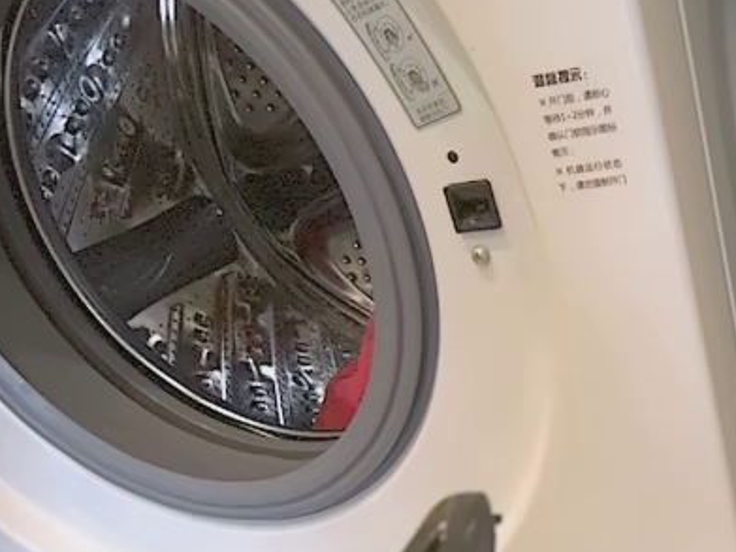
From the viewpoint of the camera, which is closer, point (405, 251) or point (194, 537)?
point (405, 251)

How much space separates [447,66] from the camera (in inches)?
15.73

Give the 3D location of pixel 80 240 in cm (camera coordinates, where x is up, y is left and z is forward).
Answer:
(2.2, 18.9, 72.5)

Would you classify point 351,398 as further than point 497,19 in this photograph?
Yes

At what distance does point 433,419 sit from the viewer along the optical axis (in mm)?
491

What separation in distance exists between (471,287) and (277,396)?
31.6 centimetres

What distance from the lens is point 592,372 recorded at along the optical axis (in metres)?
0.406

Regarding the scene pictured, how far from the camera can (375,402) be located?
50.1 cm

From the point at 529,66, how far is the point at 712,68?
0.070 m

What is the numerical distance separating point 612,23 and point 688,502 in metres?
0.220

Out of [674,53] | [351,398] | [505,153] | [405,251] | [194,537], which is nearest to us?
[674,53]

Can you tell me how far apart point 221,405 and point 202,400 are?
12mm

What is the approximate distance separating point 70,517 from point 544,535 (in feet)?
1.135

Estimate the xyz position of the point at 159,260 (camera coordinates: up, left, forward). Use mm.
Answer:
(9, 151, 785)

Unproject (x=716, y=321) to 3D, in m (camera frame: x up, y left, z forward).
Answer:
(-0.018, -0.144, 0.370)

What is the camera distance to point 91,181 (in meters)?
0.738

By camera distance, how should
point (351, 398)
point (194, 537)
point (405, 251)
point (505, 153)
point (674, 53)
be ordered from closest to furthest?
point (674, 53) < point (505, 153) < point (405, 251) < point (194, 537) < point (351, 398)

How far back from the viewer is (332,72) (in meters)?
0.433

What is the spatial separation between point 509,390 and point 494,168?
4.45 inches

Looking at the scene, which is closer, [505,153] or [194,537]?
[505,153]

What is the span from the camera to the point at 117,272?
29.21 inches

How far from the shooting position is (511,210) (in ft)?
1.349

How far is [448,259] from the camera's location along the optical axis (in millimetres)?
443
